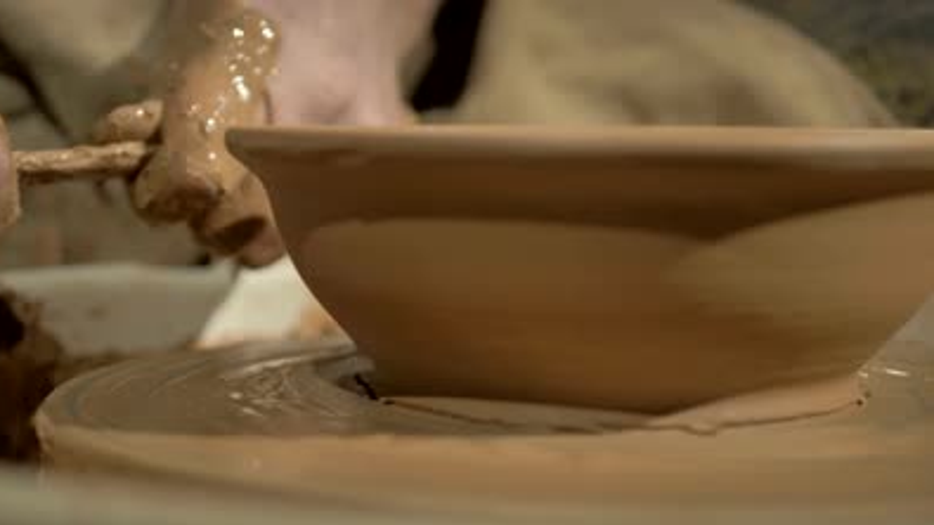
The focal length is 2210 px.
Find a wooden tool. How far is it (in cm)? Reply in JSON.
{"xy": [81, 161], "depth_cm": 89.6}
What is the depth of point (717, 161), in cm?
66.2
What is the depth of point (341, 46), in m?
1.077
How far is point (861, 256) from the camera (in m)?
0.695
